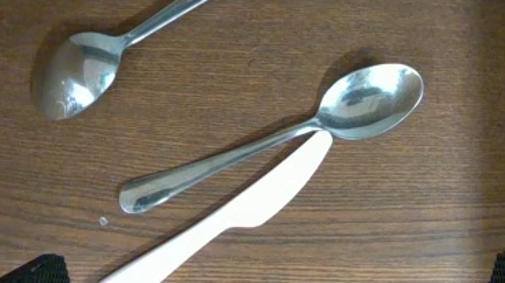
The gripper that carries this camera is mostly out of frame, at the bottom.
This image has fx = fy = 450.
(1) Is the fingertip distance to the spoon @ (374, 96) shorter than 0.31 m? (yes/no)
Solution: yes
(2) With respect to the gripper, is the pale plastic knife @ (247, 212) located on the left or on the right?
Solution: left
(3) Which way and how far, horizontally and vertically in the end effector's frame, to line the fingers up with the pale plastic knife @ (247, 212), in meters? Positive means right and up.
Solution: [-0.022, -0.097]
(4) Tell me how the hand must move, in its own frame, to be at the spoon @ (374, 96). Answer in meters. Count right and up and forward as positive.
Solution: [0.057, -0.037, 0.186]
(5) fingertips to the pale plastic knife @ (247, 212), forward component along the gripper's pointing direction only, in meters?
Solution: 0.147
